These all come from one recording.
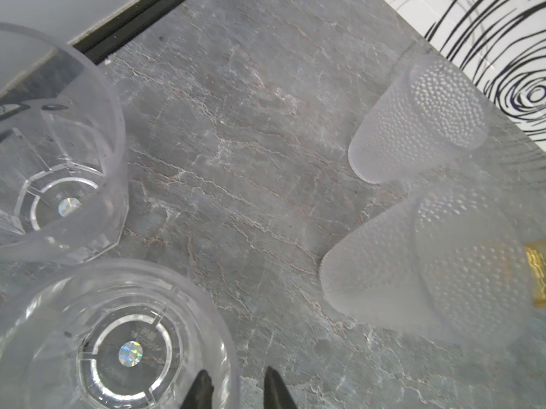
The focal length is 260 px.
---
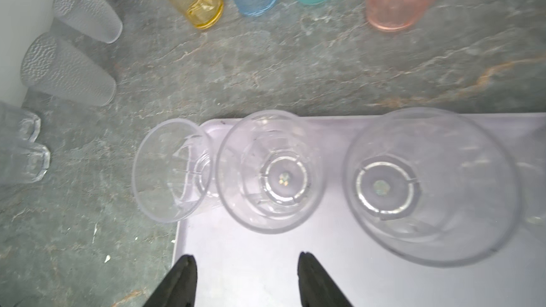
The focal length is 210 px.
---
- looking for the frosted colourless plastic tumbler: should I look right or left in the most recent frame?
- Left
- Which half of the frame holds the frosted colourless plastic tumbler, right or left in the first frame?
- Right
